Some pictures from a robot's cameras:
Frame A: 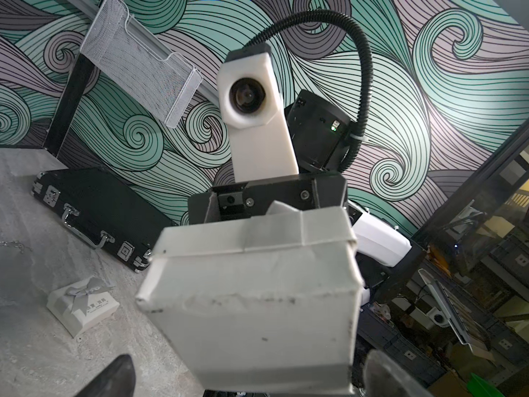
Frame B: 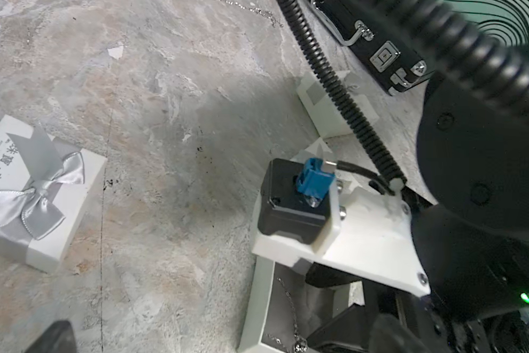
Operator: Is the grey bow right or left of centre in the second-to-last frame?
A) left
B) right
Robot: A)
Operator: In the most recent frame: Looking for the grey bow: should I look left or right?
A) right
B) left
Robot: B)
